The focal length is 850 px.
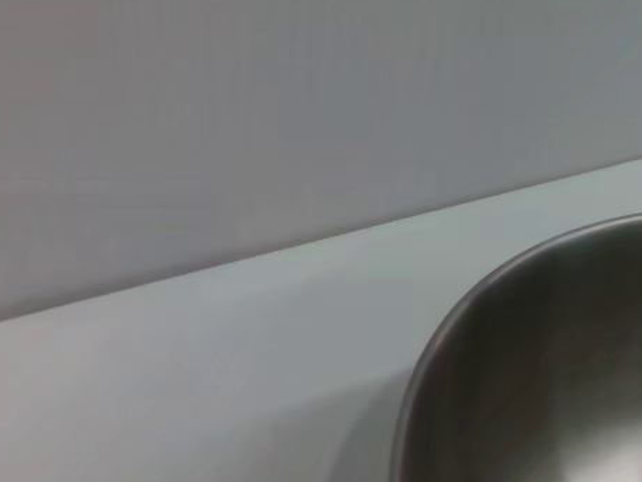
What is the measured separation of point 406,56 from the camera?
37.1cm

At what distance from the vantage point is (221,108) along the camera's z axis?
0.35 metres

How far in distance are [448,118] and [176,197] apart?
0.13 metres

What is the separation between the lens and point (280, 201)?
0.40 metres

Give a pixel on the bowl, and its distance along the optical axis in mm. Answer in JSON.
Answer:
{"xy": [575, 399], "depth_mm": 314}

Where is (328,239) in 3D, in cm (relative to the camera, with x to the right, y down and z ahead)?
(0.3, -0.1, 42.6)

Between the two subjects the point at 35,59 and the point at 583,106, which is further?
the point at 583,106

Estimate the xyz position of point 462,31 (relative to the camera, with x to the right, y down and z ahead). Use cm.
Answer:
(6.1, -9.0, 37.2)

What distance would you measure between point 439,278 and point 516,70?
0.10 meters

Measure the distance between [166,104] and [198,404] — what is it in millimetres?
124

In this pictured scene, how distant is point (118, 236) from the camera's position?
38.2 cm

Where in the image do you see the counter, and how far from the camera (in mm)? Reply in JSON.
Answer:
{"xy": [110, 429], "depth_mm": 345}

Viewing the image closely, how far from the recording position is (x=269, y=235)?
0.41 m

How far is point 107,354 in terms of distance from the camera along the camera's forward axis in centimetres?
37.3

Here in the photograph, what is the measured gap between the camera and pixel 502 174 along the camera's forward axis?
43.9 cm

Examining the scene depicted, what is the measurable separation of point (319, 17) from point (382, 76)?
0.148ft

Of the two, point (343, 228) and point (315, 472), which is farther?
point (343, 228)

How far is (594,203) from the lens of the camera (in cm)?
43.2
